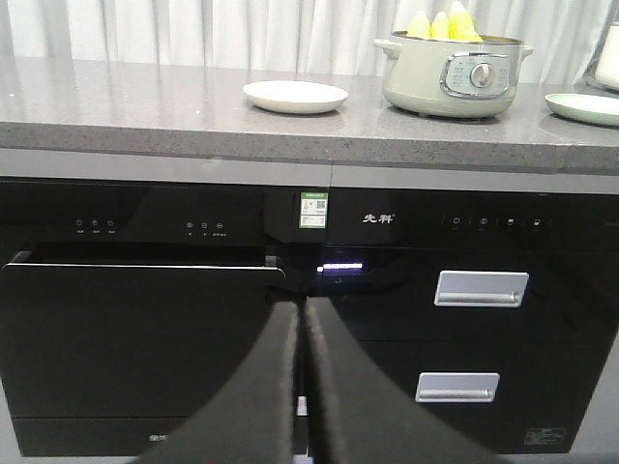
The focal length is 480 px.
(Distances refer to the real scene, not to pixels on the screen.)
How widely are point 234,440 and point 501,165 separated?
78.3 cm

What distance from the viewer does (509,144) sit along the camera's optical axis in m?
0.748

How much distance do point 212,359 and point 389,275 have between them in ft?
1.206

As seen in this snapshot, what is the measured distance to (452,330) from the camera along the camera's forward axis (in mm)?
915

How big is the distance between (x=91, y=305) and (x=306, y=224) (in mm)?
402

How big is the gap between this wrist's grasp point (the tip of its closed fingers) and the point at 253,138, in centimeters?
62.9

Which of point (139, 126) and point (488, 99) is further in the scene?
point (488, 99)

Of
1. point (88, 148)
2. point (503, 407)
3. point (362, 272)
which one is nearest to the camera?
point (88, 148)

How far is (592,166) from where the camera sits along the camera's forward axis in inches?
30.50

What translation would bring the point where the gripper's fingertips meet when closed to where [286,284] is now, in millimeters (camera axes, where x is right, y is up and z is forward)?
(-22, -98, 733)

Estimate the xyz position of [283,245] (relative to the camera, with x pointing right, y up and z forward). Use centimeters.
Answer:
(-2.6, -5.5, 82.0)

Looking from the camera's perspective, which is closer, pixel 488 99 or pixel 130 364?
pixel 488 99

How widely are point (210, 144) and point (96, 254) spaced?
11.06 inches

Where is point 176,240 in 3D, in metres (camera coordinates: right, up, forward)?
(-0.205, -0.046, 0.805)

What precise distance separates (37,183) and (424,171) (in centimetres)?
60.6

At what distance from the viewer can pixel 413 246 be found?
0.832m

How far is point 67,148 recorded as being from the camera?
28.51 inches

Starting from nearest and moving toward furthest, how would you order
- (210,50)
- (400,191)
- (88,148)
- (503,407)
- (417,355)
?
(88,148), (400,191), (417,355), (503,407), (210,50)

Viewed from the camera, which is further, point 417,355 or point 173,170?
point 417,355

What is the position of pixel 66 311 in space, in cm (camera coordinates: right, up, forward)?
(-40.6, -17.2, 84.5)

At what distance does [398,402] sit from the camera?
0.244 ft

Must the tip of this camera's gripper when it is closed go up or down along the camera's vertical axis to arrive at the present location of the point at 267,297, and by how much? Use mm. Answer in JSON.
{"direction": "down", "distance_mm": 120}

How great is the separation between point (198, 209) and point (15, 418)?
0.589 metres

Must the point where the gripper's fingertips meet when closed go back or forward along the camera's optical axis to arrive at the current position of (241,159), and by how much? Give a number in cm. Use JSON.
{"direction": "forward", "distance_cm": 62.6}

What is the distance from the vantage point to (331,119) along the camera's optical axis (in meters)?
0.828

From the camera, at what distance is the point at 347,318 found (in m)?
0.891

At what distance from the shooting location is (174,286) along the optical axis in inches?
32.87
